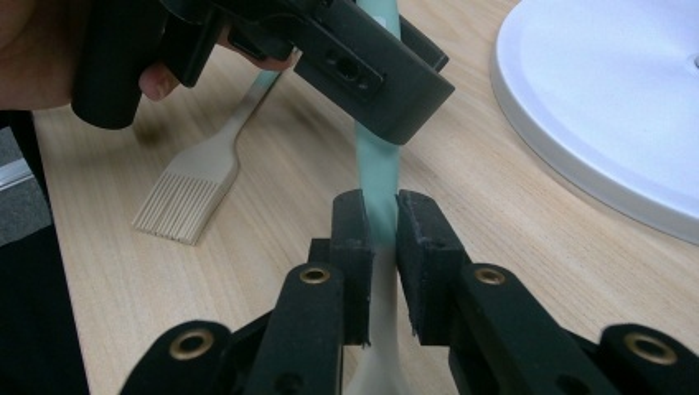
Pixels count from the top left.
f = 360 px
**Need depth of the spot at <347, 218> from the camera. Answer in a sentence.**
The distance between the lens and the spot at <347, 218> is 8 cm.

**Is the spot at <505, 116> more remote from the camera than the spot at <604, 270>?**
Yes

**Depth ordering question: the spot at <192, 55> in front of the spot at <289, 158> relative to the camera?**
Yes

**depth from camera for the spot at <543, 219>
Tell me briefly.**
The scene depth at the spot at <543, 219> is 15 cm.

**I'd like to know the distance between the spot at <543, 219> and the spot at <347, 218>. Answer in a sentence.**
The distance from the spot at <543, 219> to the spot at <347, 218> is 10 cm.

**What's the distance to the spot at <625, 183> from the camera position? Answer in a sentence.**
Looking through the camera, the spot at <625, 183> is about 14 cm away.

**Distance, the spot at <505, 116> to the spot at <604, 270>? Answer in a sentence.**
The estimated distance from the spot at <604, 270> to the spot at <505, 116> is 9 cm.

